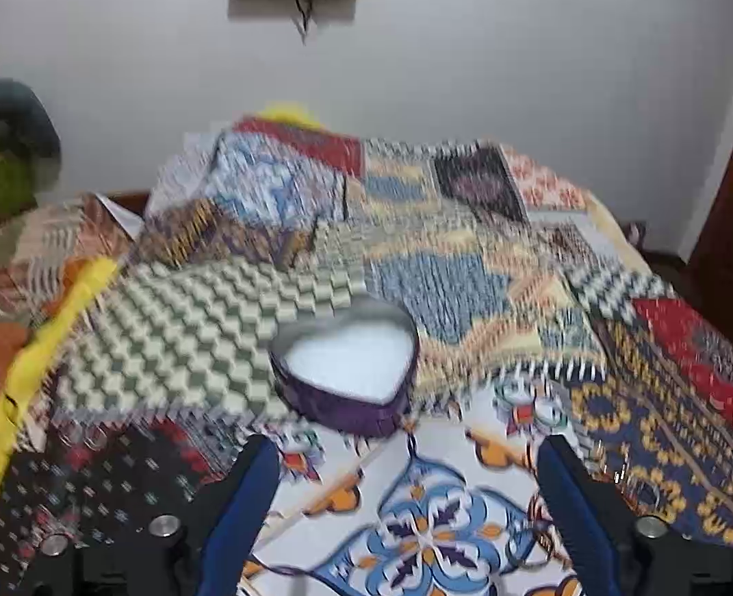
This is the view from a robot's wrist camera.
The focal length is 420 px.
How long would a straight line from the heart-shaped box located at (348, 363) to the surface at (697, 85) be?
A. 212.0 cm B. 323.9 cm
A. 212.0 cm
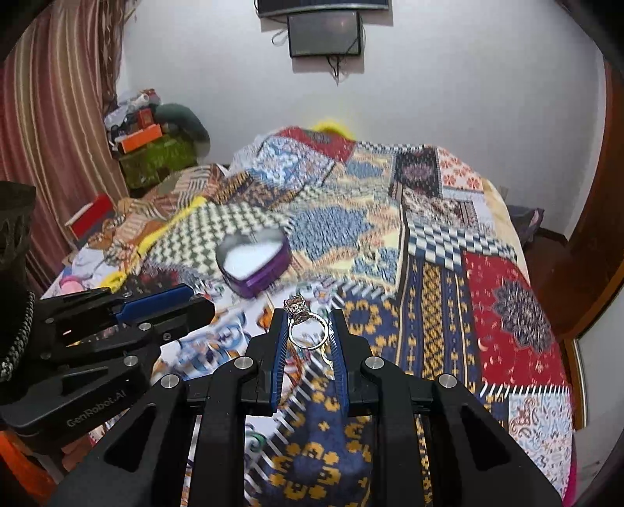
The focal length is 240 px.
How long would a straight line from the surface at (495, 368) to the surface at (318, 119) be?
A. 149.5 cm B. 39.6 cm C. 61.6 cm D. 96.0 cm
A. 149.5 cm
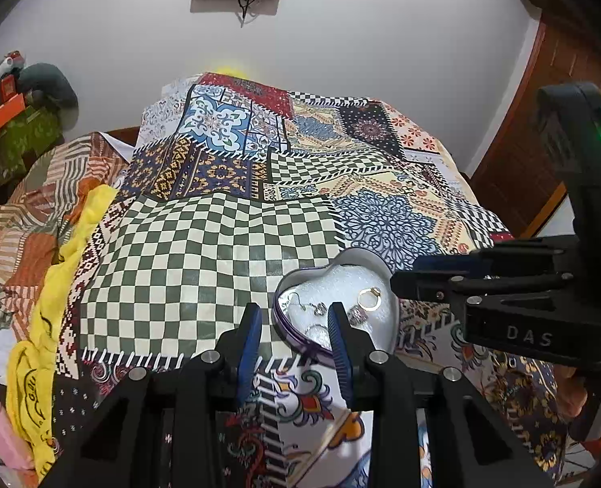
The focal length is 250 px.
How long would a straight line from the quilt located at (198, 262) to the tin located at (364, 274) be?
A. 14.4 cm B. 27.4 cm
A. 14.4 cm
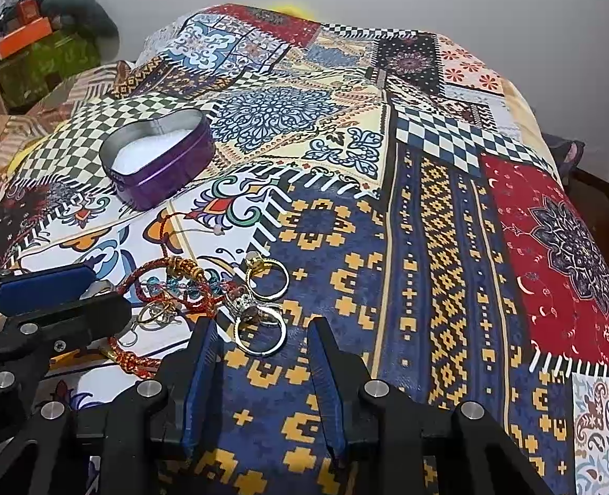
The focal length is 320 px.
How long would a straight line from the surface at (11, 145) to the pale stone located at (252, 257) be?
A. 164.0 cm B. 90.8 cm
B. 90.8 cm
